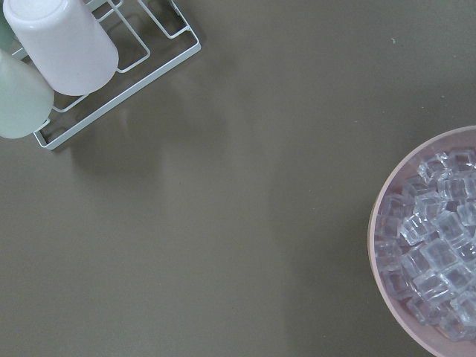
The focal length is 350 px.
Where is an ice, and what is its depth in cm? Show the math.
Pixel: (439, 253)
Edge pixels: (430, 242), (448, 266)
Size in pixels = sqrt((448 - 430)^2 + (266 - 242)^2) = 30 px
Real size ≈ 2.5 cm
Depth = focal length * real size / size in pixels = 350 * 2.5 / 30 = 29.2 cm
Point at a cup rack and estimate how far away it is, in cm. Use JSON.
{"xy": [71, 114], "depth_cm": 42.8}
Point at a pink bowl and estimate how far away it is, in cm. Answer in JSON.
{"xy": [427, 336], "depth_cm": 30.0}
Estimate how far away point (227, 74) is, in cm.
41.4
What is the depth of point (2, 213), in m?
0.423
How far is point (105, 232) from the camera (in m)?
0.407
